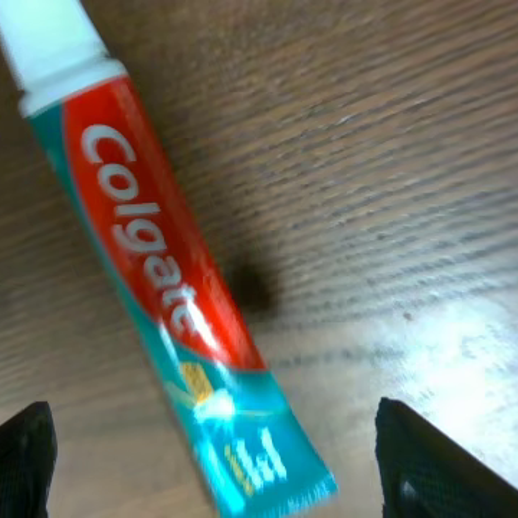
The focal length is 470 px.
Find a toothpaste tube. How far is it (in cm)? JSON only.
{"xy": [264, 469], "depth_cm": 12.4}
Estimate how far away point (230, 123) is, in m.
0.111
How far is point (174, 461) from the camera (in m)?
0.137
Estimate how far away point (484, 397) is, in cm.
13.3
